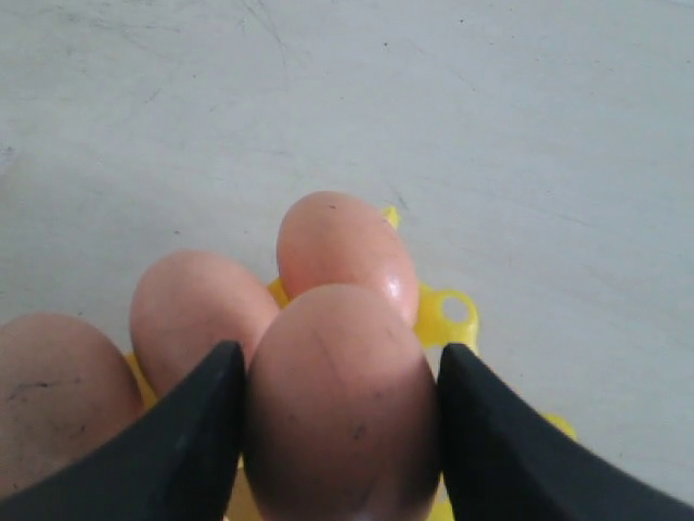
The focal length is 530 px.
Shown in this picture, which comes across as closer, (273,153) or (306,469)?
(306,469)

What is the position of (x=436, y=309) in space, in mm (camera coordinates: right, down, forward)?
(31, 25, 179)

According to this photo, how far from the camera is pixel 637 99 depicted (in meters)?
0.309

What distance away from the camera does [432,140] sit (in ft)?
0.902

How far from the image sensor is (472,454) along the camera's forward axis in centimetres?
9.4

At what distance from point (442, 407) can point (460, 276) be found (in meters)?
0.128

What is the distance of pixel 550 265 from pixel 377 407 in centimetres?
17.2

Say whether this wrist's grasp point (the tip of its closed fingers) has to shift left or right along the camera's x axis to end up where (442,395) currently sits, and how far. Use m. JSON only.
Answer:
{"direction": "right", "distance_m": 0.021}

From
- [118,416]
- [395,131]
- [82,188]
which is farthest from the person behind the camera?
[395,131]

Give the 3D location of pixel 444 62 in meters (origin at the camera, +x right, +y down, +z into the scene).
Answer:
(0.057, -0.100, 0.308)

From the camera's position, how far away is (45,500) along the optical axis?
0.203 feet

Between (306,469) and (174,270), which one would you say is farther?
(174,270)

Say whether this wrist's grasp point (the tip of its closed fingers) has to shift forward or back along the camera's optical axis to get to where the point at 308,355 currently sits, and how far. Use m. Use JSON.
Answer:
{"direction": "back", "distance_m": 0.021}

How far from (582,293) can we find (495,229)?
47mm

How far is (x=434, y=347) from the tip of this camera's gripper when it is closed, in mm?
64

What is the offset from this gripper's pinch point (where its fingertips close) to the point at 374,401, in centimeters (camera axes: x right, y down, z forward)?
(0.6, -0.3, -2.5)

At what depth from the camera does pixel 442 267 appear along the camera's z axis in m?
0.236

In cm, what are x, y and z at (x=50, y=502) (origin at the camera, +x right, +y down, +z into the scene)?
(-3.4, 3.0, 6.2)

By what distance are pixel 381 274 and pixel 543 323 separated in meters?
0.103

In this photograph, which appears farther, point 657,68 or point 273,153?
point 657,68

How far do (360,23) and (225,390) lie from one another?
0.270 m

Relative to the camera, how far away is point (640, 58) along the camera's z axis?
0.329 metres

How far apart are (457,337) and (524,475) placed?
0.106 m

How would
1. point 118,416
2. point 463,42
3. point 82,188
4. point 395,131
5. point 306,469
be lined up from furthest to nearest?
1. point 463,42
2. point 395,131
3. point 82,188
4. point 118,416
5. point 306,469

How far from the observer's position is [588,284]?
23.9 centimetres

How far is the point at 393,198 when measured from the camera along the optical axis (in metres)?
0.253

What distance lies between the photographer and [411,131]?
10.89 inches
